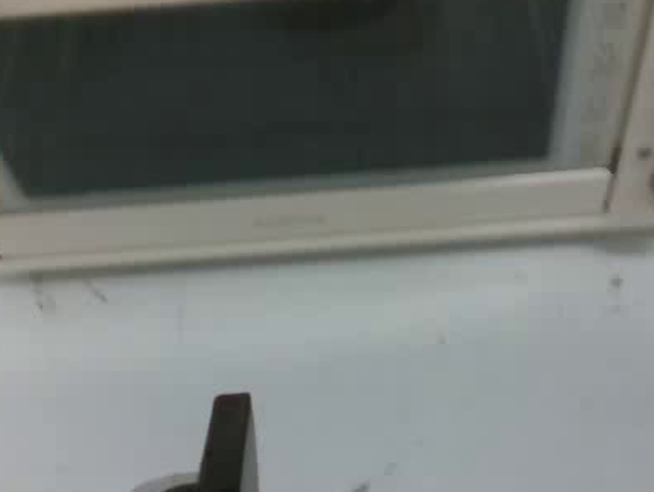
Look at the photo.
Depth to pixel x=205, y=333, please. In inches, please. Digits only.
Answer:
26.1
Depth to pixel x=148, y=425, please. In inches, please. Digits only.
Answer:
24.6
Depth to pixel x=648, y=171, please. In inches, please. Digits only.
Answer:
23.4
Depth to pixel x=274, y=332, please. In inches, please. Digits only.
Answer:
25.9
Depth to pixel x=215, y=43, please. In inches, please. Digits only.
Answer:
20.4
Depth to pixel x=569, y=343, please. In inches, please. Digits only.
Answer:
24.7
